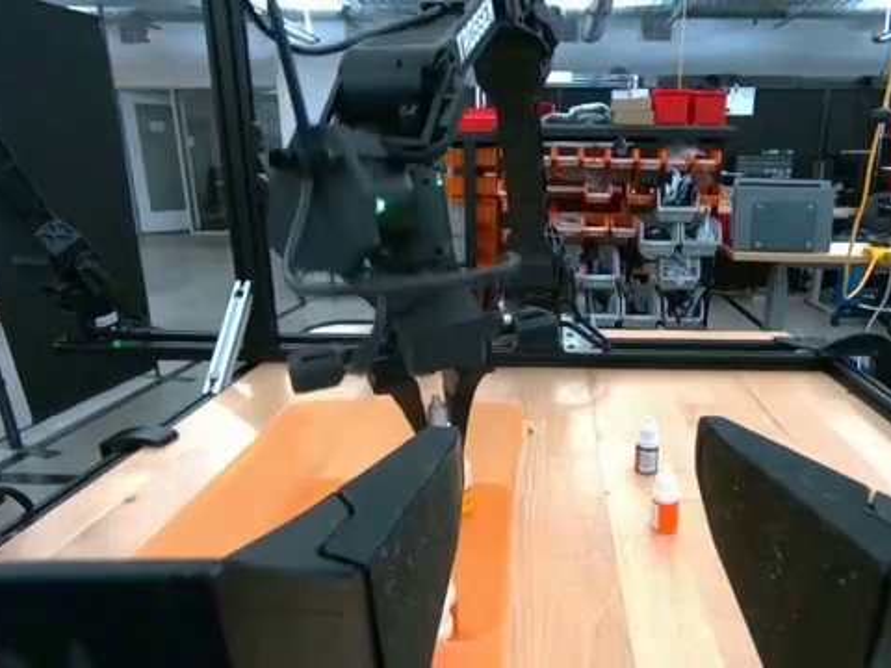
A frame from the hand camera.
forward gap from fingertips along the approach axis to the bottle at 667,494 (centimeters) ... 26.6
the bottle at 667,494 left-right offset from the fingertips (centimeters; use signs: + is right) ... 9.0
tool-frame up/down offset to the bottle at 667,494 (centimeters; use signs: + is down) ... 20.0
